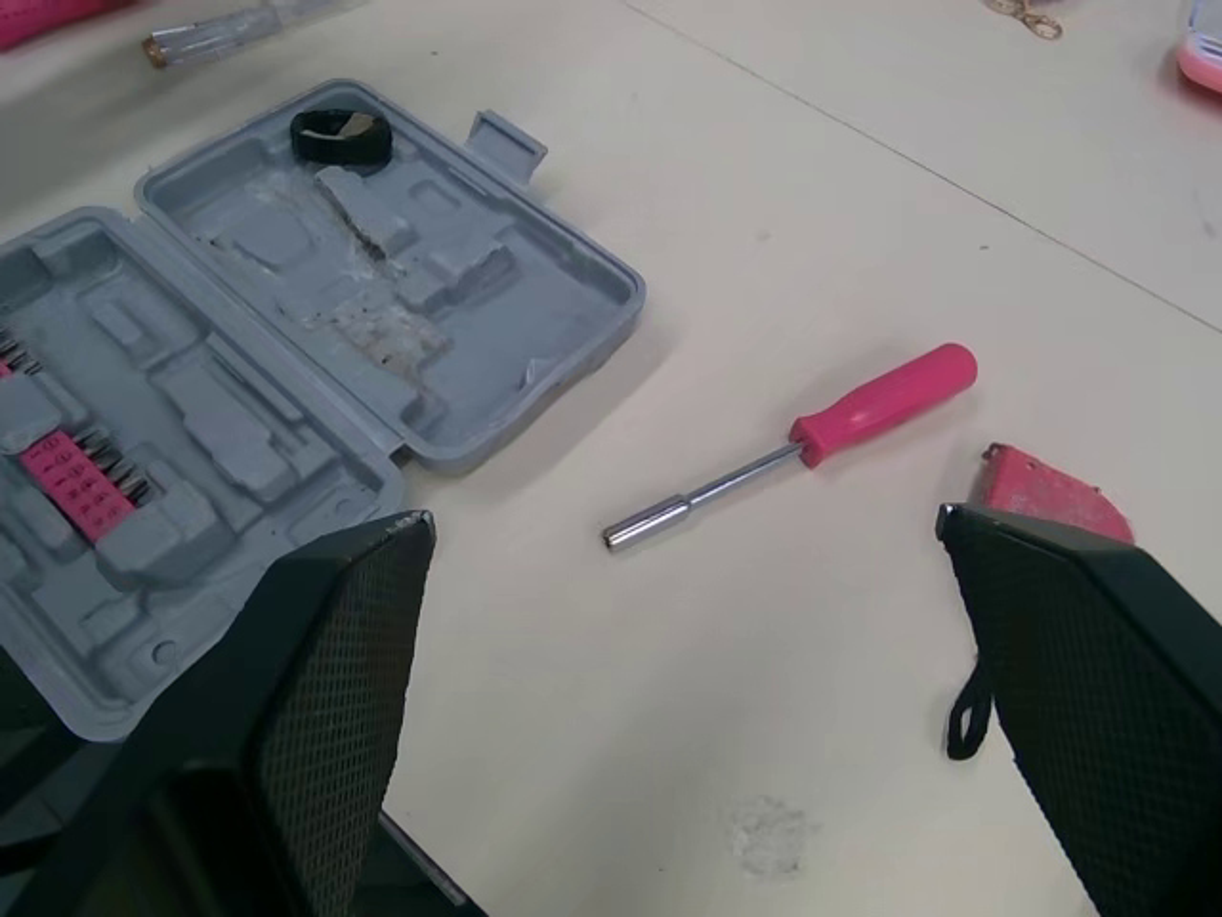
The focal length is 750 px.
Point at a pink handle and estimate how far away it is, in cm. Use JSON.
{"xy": [936, 377], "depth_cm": 32.4}
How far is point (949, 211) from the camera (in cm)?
41.6
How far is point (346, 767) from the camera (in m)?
0.070
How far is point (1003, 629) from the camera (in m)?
0.087
